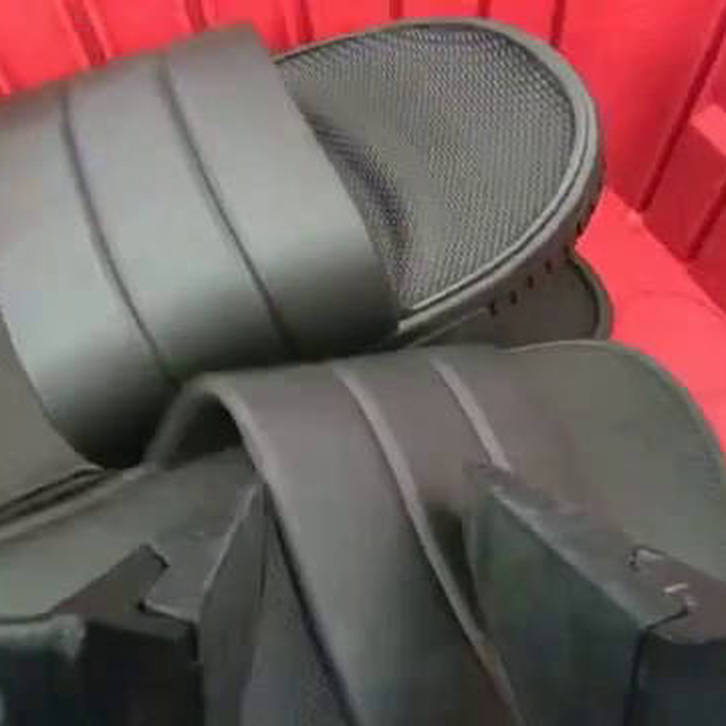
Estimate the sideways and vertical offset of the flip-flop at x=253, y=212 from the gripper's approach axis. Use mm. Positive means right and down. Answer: (-21, -40)
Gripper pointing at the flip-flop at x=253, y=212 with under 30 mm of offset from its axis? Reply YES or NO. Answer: NO
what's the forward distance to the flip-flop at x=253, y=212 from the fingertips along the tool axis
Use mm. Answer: 34
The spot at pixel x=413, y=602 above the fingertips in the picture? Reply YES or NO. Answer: NO
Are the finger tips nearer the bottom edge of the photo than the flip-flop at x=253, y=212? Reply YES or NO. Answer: YES
